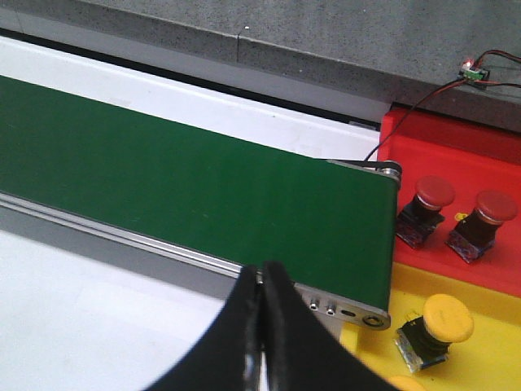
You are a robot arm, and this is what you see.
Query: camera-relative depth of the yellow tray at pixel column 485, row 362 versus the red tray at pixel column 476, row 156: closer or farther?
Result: closer
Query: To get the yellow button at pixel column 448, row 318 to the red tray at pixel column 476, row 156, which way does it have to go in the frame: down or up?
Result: up
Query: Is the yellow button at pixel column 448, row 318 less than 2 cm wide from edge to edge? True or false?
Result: false
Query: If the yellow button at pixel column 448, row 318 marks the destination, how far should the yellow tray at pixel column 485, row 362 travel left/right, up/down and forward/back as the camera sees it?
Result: left 5.9 cm, then up 5.7 cm, then back 5.5 cm
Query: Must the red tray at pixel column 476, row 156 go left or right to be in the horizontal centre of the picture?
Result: left
